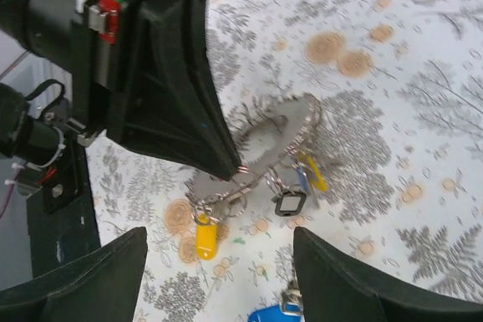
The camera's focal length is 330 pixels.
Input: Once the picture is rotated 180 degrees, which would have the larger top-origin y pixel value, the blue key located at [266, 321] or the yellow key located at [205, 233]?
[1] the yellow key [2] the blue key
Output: [1] the yellow key
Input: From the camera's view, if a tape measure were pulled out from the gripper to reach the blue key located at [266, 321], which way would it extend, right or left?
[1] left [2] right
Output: [2] right
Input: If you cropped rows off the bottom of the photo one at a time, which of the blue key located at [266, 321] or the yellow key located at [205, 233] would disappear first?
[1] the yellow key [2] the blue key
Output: [2] the blue key
